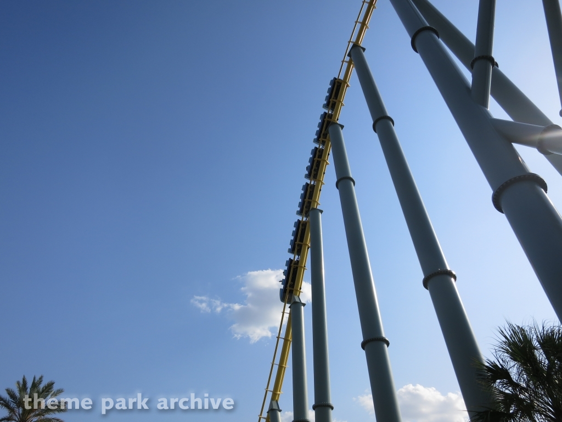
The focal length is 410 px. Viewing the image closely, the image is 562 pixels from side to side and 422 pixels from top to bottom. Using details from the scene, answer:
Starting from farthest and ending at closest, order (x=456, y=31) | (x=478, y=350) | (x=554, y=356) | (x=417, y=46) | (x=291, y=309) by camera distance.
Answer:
(x=291, y=309), (x=456, y=31), (x=417, y=46), (x=478, y=350), (x=554, y=356)

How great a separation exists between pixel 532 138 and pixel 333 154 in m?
8.66

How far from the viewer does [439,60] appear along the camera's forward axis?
18.2 ft

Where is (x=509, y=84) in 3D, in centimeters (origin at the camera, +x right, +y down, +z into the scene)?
(360, -199, 643)

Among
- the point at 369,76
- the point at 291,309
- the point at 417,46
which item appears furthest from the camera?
the point at 291,309

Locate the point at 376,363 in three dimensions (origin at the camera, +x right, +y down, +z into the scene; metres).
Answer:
(1.75, 2.80, 7.49)

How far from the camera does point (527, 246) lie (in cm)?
351

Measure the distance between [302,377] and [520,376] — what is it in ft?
32.1

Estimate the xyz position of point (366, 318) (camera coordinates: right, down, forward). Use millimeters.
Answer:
(1693, 2129, 8086)

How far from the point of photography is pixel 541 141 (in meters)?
3.96

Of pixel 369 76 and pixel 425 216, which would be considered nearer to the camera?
pixel 425 216

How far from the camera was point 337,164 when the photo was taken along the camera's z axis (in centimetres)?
1218

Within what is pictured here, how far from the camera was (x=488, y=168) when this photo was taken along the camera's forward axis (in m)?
4.07

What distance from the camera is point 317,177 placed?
16594 millimetres

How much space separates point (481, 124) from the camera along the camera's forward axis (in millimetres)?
4387

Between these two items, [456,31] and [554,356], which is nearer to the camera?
[554,356]

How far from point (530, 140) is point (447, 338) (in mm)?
2693

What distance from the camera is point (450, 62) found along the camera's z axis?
5445 mm

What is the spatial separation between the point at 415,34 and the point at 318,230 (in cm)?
844

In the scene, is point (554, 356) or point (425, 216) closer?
point (554, 356)

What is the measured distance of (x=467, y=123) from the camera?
15.0 ft

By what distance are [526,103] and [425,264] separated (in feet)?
9.39

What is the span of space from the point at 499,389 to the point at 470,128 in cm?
270
